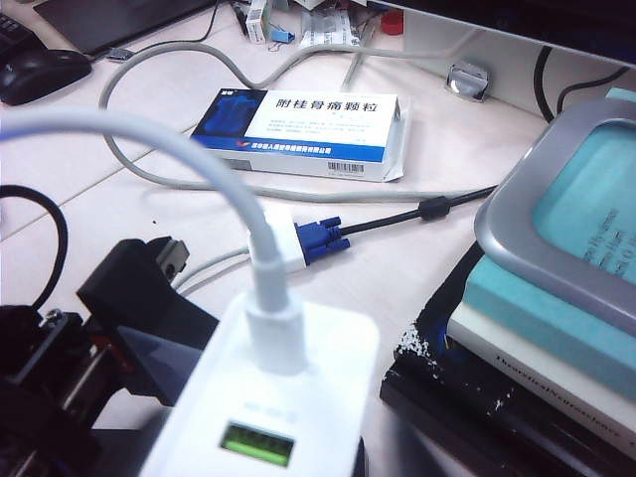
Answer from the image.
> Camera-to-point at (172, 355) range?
Approximately 5.5 in.
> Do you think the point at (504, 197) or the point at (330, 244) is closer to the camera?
The point at (504, 197) is closer to the camera.
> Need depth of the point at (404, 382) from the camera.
10.0 in or so.
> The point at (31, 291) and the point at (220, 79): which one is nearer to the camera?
The point at (31, 291), I think.
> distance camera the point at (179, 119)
19.3 in or so.
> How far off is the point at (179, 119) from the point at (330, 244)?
Best guess: 10.0 in.
